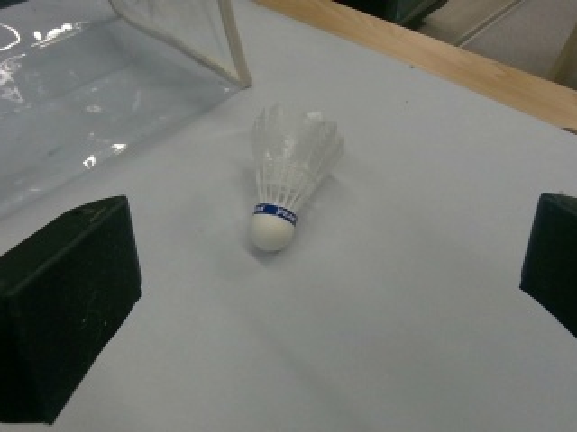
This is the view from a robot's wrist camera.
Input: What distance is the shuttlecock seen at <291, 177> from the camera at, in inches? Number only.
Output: 9.0
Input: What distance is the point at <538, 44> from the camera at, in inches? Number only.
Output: 71.2
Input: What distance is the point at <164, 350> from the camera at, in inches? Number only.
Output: 7.9
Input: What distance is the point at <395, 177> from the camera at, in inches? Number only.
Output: 10.7
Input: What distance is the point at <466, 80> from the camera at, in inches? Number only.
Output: 15.1
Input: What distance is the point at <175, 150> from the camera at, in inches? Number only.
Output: 11.5
